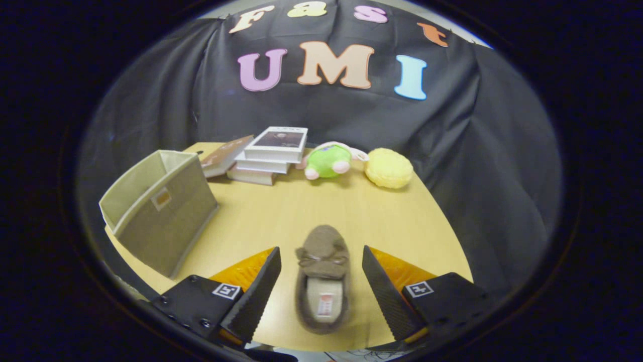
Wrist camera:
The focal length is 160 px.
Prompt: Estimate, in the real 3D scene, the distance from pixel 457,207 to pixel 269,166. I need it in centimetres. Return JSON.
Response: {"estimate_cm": 95.3}

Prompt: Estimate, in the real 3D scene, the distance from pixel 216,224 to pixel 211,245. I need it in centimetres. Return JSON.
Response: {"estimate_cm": 6.8}

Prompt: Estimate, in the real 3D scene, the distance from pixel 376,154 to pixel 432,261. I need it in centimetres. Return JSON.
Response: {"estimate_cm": 41.1}

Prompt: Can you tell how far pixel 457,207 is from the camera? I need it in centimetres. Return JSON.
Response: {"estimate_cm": 69.6}

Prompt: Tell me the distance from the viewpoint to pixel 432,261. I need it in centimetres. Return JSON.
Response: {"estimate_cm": 28.7}

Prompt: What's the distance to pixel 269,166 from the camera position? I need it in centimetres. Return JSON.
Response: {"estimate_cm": 44.5}

